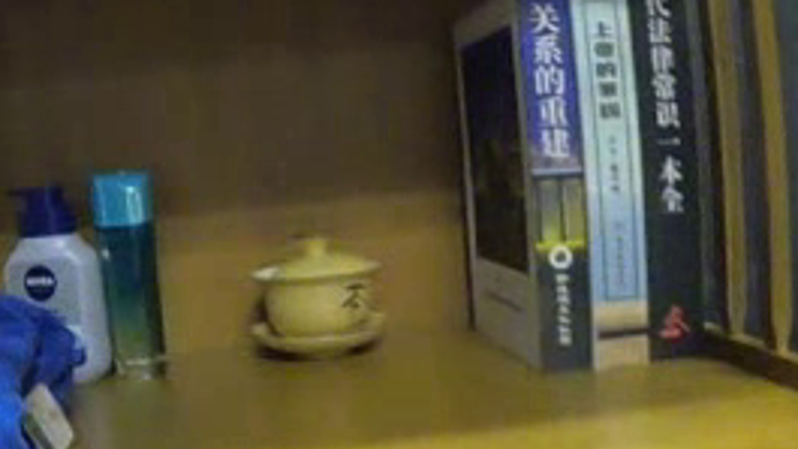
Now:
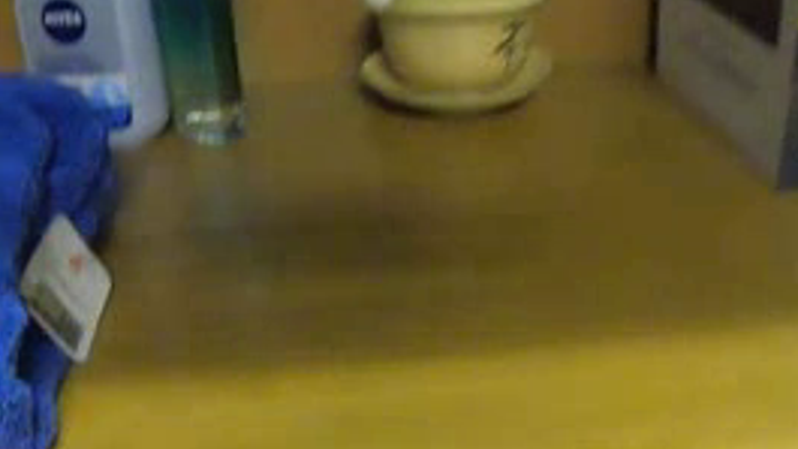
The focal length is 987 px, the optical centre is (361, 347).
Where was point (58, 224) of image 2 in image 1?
[42, 389]
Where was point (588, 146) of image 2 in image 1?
[410, 363]
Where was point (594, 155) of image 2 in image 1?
[413, 366]
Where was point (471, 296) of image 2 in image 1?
[311, 430]
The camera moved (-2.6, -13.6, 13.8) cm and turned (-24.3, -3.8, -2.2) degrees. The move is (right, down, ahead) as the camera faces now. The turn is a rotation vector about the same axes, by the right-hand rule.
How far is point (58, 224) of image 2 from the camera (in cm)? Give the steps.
Match in image 1: (42, 389)
Lens distortion: too large to triangulate
Depth ~ 31.3 cm
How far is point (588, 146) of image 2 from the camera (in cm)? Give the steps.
Match in image 1: (410, 363)
Lens distortion: too large to triangulate
Depth ~ 42.0 cm
